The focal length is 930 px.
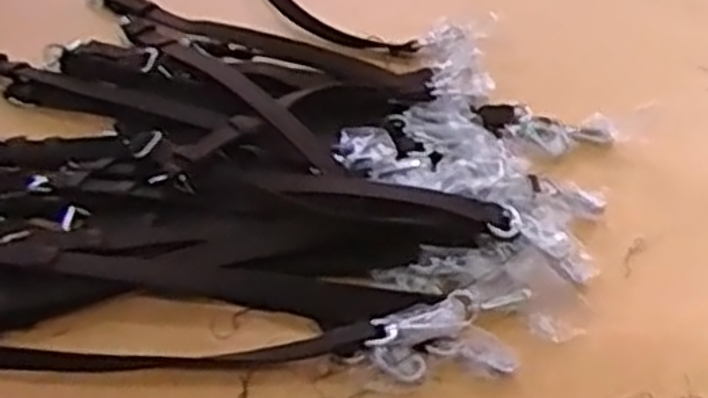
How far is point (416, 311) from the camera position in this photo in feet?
1.832

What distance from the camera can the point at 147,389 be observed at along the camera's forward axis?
0.556 meters

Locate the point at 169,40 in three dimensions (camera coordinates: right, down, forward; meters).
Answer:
(-0.138, -0.123, 0.742)

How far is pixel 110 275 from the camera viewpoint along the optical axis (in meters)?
0.590

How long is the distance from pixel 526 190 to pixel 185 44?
29.0 centimetres

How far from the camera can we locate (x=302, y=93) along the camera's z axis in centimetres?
67.1

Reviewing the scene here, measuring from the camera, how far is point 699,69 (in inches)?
28.73

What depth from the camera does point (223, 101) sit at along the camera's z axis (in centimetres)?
67.0

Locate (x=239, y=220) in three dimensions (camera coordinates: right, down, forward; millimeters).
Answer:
(-70, 13, 614)

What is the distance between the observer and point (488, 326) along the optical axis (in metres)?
0.563

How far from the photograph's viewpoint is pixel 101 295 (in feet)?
1.934

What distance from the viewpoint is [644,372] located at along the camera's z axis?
549 mm

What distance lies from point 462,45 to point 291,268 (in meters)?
0.255

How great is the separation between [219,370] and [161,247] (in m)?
0.090

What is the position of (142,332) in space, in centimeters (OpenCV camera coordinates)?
(-12.2, 7.8, 58.4)

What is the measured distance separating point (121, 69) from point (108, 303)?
19.0cm

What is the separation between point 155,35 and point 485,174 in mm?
295

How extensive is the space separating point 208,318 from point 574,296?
0.224 meters
